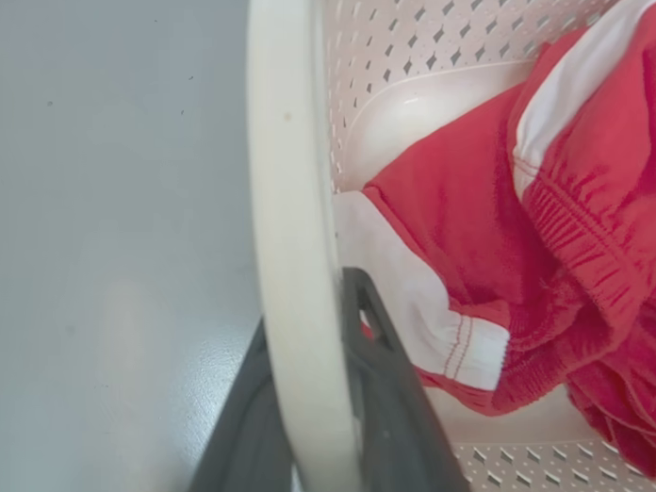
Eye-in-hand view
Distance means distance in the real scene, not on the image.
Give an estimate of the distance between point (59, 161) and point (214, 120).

~12.7 centimeters

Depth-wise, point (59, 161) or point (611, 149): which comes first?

Point (611, 149)

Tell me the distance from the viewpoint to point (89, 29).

~38.1 centimeters

